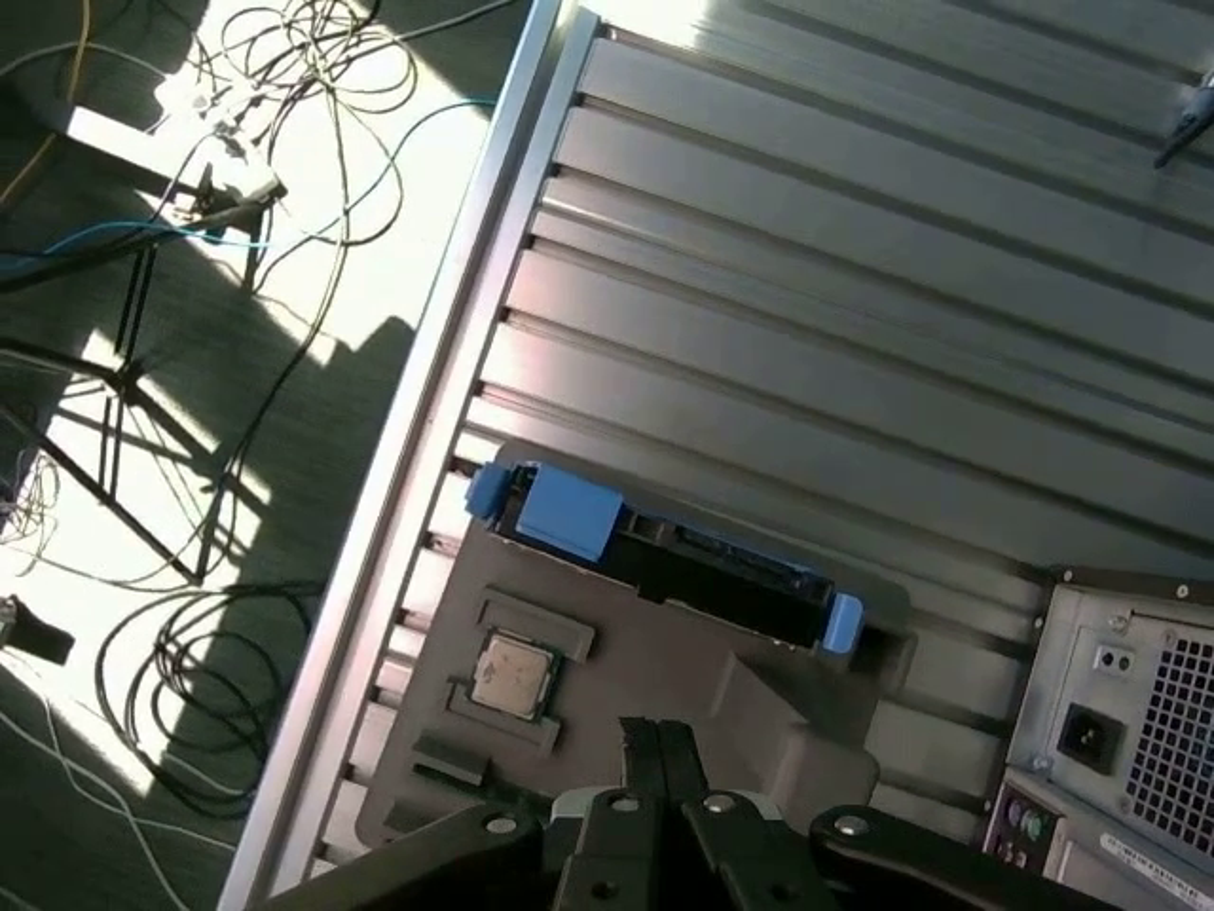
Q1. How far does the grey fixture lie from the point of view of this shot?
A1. 36.4 centimetres

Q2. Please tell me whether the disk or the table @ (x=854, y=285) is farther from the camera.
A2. the table

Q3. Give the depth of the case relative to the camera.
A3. 31.7 centimetres

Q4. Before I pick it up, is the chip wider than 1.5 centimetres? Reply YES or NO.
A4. YES

